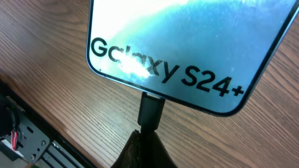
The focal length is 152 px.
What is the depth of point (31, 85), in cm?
30.0
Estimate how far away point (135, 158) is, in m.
0.06
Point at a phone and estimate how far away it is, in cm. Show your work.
Pixel: (196, 38)
Edges: (86, 58), (271, 58)
Span in the image = 271 - 86 = 185 px
Physical span: about 7.9 cm
Depth = focal length * physical span / span in the image = 152 * 7.9 / 185 = 6.5 cm
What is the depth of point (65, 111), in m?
0.29
